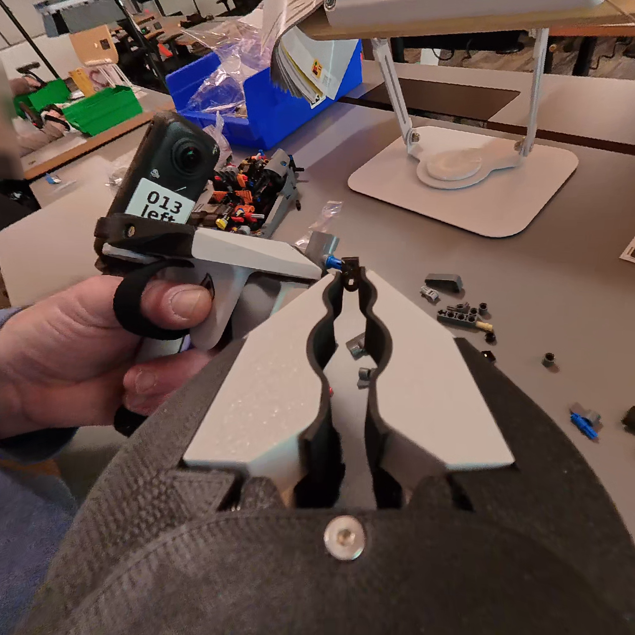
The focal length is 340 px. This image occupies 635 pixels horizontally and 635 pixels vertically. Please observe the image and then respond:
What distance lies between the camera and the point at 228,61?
500 millimetres

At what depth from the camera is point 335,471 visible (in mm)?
225

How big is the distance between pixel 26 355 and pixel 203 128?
0.523 m

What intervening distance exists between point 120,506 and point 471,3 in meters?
0.331

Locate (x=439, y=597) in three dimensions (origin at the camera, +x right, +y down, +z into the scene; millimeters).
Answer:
(16, 36, 44)

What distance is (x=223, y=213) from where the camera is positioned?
385 mm

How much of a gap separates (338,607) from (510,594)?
0.074 ft

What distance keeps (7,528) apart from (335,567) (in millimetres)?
208

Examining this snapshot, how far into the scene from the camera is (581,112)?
38.6 centimetres

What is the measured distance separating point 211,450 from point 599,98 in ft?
1.956

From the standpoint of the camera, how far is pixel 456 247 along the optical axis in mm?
311

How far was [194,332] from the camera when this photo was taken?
17.9cm

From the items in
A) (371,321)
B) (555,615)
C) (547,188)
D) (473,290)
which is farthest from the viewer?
(547,188)

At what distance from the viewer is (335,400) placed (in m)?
0.255

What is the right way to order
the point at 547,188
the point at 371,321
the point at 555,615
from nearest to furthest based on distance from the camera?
1. the point at 555,615
2. the point at 371,321
3. the point at 547,188

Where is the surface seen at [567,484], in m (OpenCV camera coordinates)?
(0.045, 0.030, 0.057)

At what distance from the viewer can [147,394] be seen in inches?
7.66

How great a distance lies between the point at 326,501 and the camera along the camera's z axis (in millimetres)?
215

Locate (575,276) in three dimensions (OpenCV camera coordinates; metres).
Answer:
(0.213, -0.034, 0.256)

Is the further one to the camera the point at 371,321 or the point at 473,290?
the point at 473,290

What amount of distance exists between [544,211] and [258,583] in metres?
0.375

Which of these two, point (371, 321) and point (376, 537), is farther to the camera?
point (371, 321)

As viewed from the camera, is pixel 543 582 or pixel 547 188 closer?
pixel 543 582
